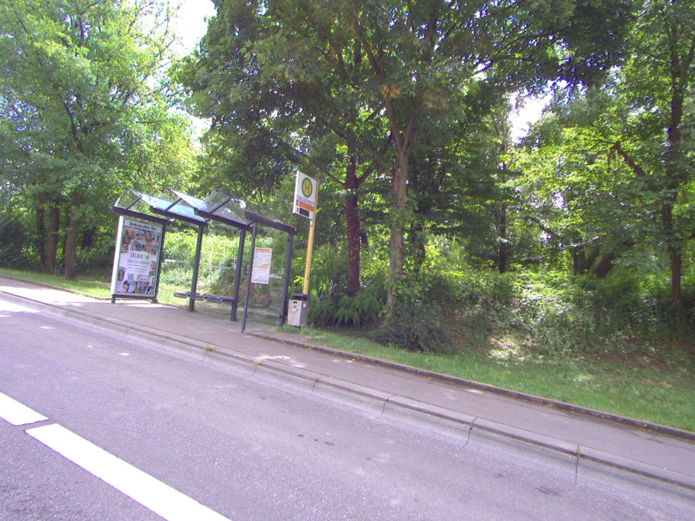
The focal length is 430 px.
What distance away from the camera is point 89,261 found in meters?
21.0

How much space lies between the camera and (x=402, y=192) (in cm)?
973

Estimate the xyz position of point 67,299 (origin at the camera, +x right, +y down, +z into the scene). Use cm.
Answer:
(-694, 94, 1022)

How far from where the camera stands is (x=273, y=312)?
42.5ft

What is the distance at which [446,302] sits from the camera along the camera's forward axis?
13.5 meters

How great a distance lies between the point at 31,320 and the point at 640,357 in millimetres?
12697

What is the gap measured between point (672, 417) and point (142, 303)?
11.7 meters

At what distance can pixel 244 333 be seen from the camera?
863 cm

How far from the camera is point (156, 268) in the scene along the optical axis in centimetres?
1190

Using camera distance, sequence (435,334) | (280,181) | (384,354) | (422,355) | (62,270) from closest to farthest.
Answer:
(384,354), (422,355), (435,334), (280,181), (62,270)

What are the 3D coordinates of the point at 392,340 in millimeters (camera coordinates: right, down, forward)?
(963, 1689, 9445)

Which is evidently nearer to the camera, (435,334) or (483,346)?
(435,334)

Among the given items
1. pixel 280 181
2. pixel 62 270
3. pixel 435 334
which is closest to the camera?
pixel 435 334

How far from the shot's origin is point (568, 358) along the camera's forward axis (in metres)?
10.2

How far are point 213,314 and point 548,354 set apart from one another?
350 inches

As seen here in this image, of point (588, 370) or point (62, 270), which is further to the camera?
point (62, 270)

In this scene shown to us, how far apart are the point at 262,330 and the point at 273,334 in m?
0.99

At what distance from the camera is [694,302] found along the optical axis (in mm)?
11408

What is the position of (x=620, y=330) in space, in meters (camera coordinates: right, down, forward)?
(6.94, 1.73, 11.30)

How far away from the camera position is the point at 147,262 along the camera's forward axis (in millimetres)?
11661

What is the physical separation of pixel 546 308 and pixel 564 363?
3.08 metres

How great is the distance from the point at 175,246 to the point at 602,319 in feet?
57.3

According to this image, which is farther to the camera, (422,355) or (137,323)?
(422,355)
